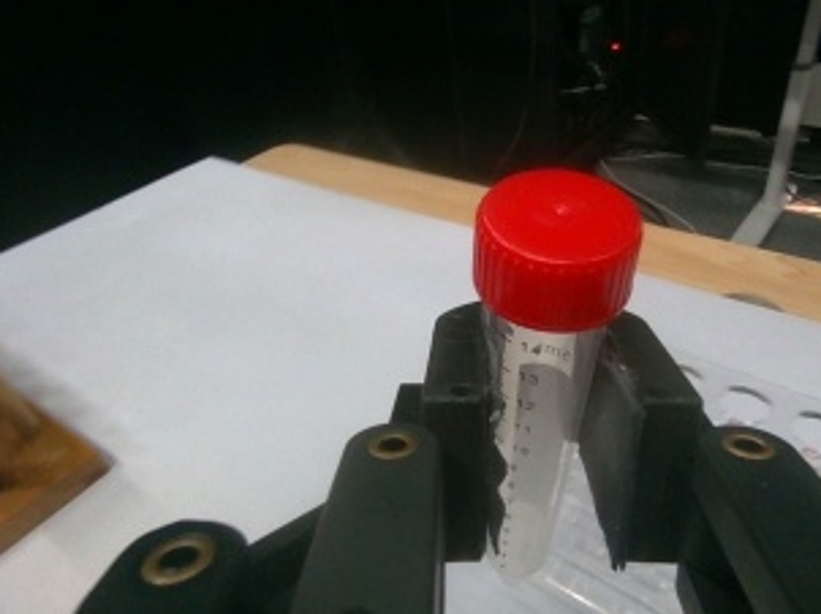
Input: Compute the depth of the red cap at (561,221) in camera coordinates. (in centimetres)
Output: 6.0 cm
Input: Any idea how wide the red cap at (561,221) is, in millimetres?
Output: 16 mm
